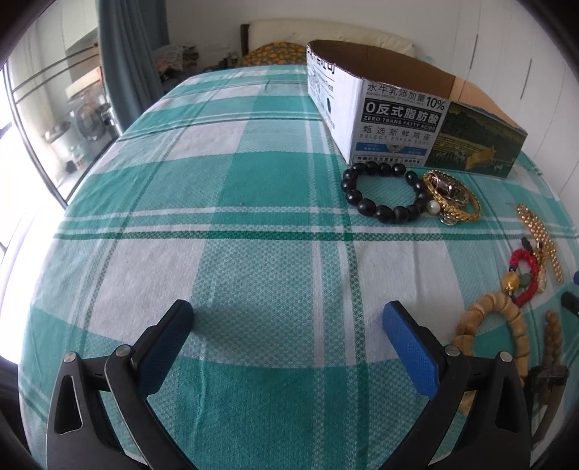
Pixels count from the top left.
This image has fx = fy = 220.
the surface at (207,206) range from camera:
16cm.
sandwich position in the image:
Not in the image.
open cardboard box (x, y):
(394,123)
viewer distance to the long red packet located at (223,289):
No long red packet visible.
